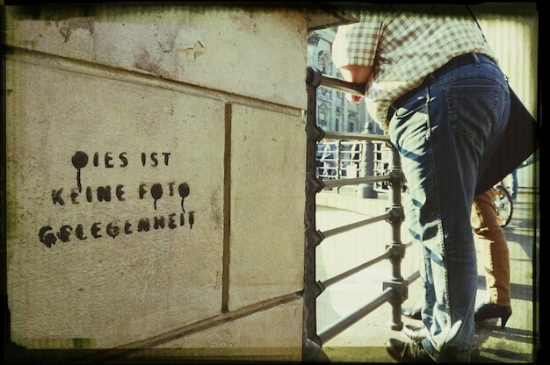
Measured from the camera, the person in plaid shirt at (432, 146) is 2.41 m away.
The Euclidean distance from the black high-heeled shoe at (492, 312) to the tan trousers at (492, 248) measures 0.32 m.
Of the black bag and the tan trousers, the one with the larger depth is the tan trousers.
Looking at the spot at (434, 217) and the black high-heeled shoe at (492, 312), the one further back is the black high-heeled shoe at (492, 312).
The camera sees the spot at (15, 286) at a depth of 1.74 m.
